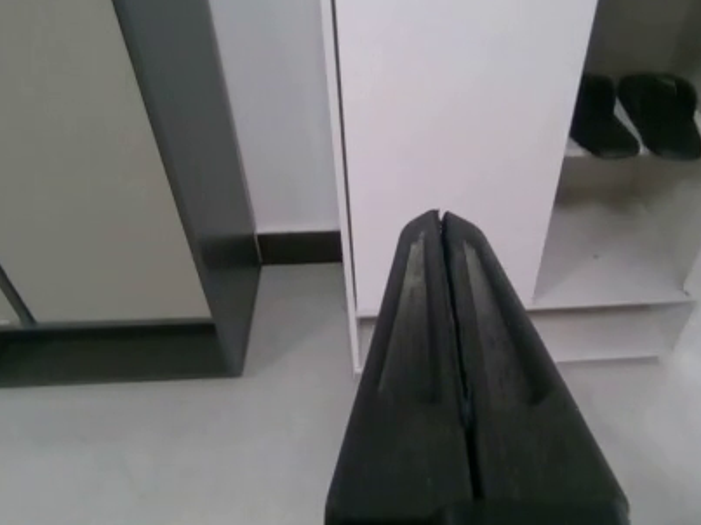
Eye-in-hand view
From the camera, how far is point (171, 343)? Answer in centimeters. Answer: 99.9 centimeters.
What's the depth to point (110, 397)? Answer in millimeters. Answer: 978 millimeters.
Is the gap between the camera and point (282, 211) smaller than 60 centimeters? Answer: No.
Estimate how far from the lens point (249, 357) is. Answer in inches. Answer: 40.1 inches.
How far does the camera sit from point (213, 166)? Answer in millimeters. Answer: 863 millimeters.
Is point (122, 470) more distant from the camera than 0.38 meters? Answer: Yes.
